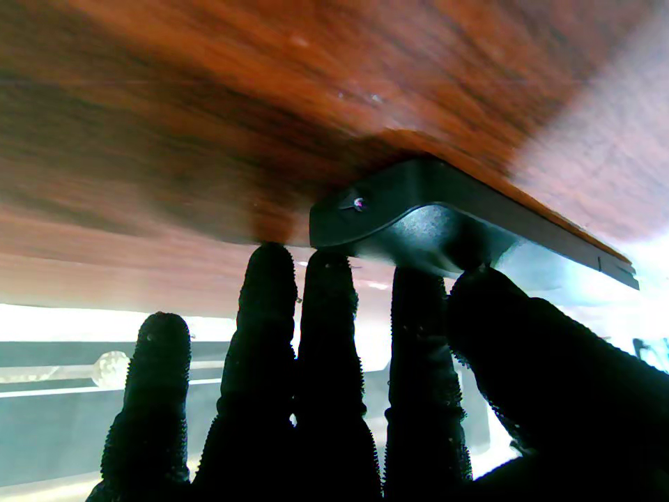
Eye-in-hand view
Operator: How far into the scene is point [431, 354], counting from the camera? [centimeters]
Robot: Close to 10.8 cm.
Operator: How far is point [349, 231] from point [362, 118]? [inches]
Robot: I get 0.9 in.
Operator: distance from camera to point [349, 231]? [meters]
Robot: The depth is 0.079 m.
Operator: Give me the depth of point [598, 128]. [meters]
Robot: Around 0.066 m.
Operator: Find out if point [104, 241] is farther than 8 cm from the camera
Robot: yep
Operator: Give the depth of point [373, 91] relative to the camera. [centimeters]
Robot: It's about 5.6 cm away.
